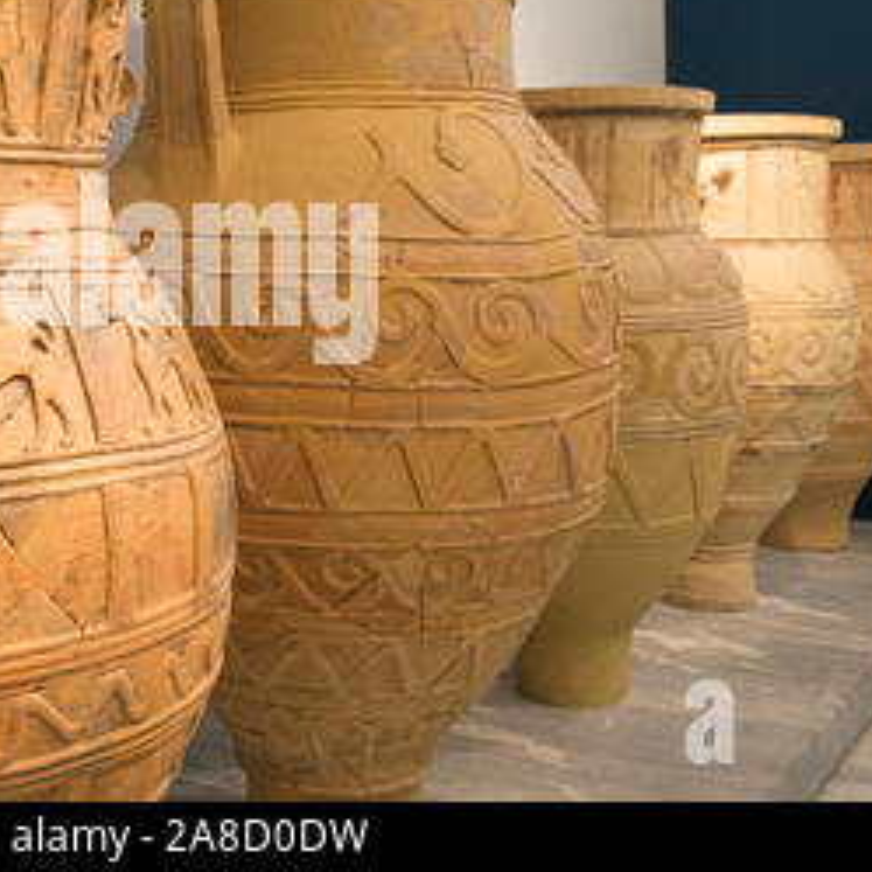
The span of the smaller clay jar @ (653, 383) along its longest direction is 1.06 meters.
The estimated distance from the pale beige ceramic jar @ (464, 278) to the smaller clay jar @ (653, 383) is 1.00 meters.
